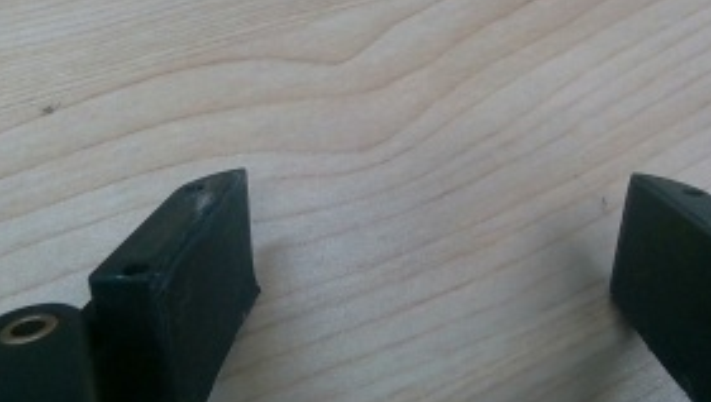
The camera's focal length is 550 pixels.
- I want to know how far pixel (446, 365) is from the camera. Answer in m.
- 0.099m
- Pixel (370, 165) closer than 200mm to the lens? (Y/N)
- Y
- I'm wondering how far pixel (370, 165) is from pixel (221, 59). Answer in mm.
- 47mm
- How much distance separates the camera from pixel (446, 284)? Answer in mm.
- 105mm
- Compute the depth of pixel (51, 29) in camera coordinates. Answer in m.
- 0.141m
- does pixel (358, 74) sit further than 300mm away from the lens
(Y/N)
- N
